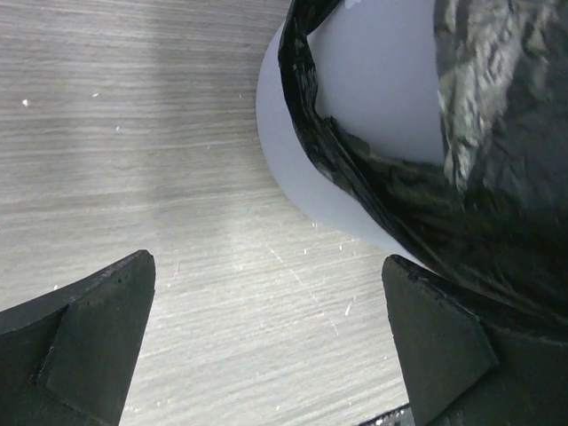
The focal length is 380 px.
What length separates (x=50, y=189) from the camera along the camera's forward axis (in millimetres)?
219

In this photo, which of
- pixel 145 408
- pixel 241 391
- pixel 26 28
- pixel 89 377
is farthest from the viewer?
pixel 241 391

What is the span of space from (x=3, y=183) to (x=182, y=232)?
0.106 metres

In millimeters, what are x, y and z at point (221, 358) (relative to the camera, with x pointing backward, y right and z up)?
(-284, -47, -108)

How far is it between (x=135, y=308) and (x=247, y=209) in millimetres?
159

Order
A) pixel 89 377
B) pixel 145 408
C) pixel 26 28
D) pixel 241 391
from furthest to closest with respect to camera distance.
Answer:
pixel 241 391
pixel 145 408
pixel 26 28
pixel 89 377

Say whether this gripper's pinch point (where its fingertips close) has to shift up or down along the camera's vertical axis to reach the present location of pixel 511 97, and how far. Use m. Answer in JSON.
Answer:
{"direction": "up", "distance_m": 0.046}

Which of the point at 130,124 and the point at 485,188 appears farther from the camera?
the point at 130,124

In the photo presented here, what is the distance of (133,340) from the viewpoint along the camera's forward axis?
12.5 cm

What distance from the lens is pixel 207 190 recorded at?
264 millimetres

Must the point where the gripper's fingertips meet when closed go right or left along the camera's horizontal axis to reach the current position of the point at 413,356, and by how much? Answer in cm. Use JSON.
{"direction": "right", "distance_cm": 4.6}

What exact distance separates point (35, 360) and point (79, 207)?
0.571 ft

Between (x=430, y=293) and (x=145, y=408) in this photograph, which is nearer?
(x=430, y=293)

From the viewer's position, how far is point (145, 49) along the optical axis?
0.772 feet

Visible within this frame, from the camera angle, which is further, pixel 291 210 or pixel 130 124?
pixel 291 210

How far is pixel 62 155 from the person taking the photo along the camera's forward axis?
0.723 feet

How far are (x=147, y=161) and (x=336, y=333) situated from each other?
211 mm

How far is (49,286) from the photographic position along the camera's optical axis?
22.5 cm

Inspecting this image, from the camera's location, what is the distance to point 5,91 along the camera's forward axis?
0.670 feet

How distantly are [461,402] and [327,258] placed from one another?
231mm

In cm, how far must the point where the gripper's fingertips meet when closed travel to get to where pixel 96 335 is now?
6.7

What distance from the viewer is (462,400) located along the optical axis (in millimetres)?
88

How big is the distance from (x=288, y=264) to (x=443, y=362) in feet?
0.682

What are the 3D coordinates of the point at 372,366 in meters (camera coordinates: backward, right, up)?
(-0.358, 0.082, -0.143)

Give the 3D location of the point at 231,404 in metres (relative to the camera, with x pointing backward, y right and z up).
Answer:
(-0.292, -0.041, -0.147)

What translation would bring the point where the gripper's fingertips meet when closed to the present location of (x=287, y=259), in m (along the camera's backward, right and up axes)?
(-0.152, 0.009, -0.018)

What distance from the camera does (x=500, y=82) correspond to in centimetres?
9.1
